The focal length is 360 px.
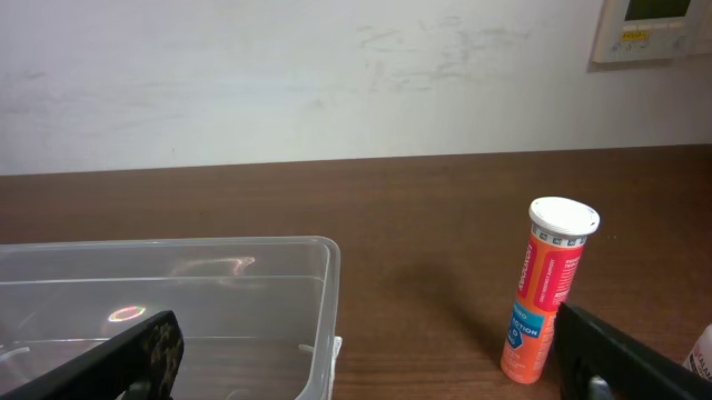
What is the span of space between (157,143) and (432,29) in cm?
48.9

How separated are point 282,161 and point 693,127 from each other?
2.224 ft

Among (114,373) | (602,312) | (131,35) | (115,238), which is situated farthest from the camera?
(131,35)

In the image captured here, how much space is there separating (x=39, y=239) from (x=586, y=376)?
60.3 cm

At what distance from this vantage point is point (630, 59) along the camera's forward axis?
51.6 cm

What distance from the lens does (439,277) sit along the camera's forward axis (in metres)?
0.36

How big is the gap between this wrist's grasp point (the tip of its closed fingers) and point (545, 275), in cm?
14.9

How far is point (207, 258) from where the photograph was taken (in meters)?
0.26

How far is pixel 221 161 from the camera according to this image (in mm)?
638

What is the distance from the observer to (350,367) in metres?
0.28

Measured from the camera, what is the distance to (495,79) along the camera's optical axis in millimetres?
549

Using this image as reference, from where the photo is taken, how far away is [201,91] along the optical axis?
0.58 m

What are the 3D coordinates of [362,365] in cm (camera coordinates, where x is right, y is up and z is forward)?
(0.7, -12.9, 27.8)

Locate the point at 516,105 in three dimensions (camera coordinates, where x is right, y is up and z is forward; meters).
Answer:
(0.260, 0.148, 0.569)

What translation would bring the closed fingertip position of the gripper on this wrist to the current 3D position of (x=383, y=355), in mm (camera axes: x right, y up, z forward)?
(24, -89, 190)

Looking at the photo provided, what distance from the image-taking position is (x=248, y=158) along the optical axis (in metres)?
0.63

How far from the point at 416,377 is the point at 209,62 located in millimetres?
521

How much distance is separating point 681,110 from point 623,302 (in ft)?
1.44

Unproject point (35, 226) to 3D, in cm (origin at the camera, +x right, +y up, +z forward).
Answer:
(-44.2, -3.8, 49.7)

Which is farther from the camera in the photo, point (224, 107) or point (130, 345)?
point (224, 107)

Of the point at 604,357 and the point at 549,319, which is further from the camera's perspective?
the point at 549,319

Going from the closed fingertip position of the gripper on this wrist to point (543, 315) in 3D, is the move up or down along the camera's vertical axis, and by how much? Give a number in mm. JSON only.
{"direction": "down", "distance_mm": 34}

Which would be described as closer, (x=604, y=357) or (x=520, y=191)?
(x=604, y=357)

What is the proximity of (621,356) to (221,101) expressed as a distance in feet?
2.00

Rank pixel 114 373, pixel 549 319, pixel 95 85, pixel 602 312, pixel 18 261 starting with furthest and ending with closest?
pixel 95 85 → pixel 602 312 → pixel 18 261 → pixel 549 319 → pixel 114 373

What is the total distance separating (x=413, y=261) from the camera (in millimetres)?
382

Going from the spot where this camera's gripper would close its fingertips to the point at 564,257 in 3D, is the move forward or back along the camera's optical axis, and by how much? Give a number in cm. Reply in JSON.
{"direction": "forward", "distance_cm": 9.5}
